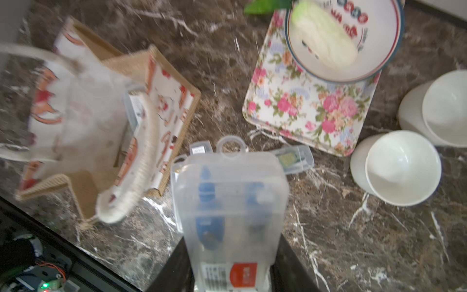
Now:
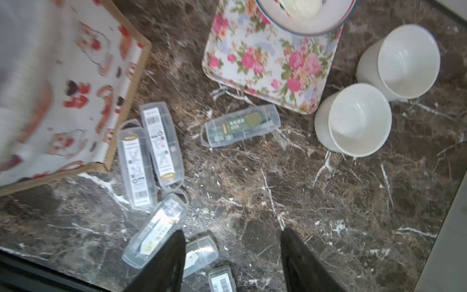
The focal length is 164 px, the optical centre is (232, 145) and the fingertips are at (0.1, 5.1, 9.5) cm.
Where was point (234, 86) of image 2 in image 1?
[269, 128]
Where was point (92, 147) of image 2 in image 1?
[152, 178]
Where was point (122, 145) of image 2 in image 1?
[174, 176]
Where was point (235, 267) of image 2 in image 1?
out of view
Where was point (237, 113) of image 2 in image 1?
[272, 152]
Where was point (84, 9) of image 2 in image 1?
[161, 85]
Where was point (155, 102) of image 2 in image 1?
[201, 141]
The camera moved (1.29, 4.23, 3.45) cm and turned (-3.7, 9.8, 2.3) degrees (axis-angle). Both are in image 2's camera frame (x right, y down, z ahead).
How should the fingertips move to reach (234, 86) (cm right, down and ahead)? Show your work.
Same point in image 1: (269, 128)
Lens distortion: small, but non-square pixels can throw off triangulation
Estimated depth ~ 28.3 cm
Right of the camera ~ 0.3 cm
Down from the camera ~ -9.5 cm
From the fingertips = (right, down, depth) - fingertips = (0.3, -9.5, 28.3) - (0.1, 5.1, 9.5) = (0.2, -14.6, 18.8) cm
Is that point where the fingertips would close? no
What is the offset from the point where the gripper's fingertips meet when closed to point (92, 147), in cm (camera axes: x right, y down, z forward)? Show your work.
Same point in image 1: (152, 178)
Lens distortion: small, but non-square pixels can throw off triangulation
Estimated depth ~ 24.0 cm
Right of the camera = (x - centre x) * depth / focal length = (92 - 232) * 24.0 / 164 = -20.5 cm
Down from the camera = (y - centre y) * depth / focal length = (147 - 145) * 24.0 / 164 = 0.3 cm
From the fingertips = (right, down, depth) - fingertips = (-20.5, 0.3, 24.0) - (0.1, 5.1, 9.5) = (-20.6, -4.8, 14.5) cm
Is that point where the fingertips would close? no
